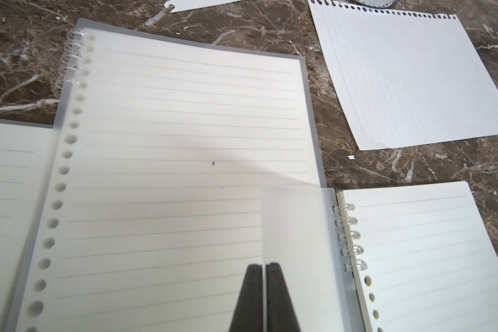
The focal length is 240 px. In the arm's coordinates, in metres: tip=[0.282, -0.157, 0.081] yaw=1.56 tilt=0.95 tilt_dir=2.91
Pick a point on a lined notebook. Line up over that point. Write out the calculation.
Lined notebook: at (439, 305)
Going straight down, the gripper lands at: (230, 271)
Gap right in the image ≈ 0.161 m
Gap up in the image ≈ -0.024 m
Image right, in the arm's axes = (cos(yaw), sin(yaw)) = (cos(1.56), sin(1.56)) = (0.011, 1.000)
Image up, in the arm's axes = (-sin(yaw), cos(yaw)) = (-1.000, 0.011)
Move = gap right × image right + gap up × image up = 0.161 × (0.011, 1.000) + (-0.024) × (-1.000, 0.011) = (0.026, 0.161) m
New position = tip + move = (0.282, -0.157) + (0.026, 0.161) = (0.308, 0.004) m
Length of the move = √(0.026² + 0.161²) = 0.163 m
Lined up to begin with (within 0.02 m)? 0.163 ≥ 0.02, so no
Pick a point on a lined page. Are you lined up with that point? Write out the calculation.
Lined page: at (417, 93)
Going straight down, the gripper lands at: (230, 271)
Gap right in the image ≈ 0.202 m
Gap up in the image ≈ 0.164 m
Image right, in the arm's axes = (cos(yaw), sin(yaw)) = (cos(1.56), sin(1.56)) = (0.011, 1.000)
Image up, in the arm's axes = (-sin(yaw), cos(yaw)) = (-1.000, 0.011)
Move = gap right × image right + gap up × image up = 0.202 × (0.011, 1.000) + 0.164 × (-1.000, 0.011) = (-0.162, 0.204) m
New position = tip + move = (0.282, -0.157) + (-0.162, 0.204) = (0.120, 0.047) m
Length of the move = √((-0.162)² + 0.204²) = 0.260 m
Lined up (within 0.02 m)? 0.260 ≥ 0.02, so no
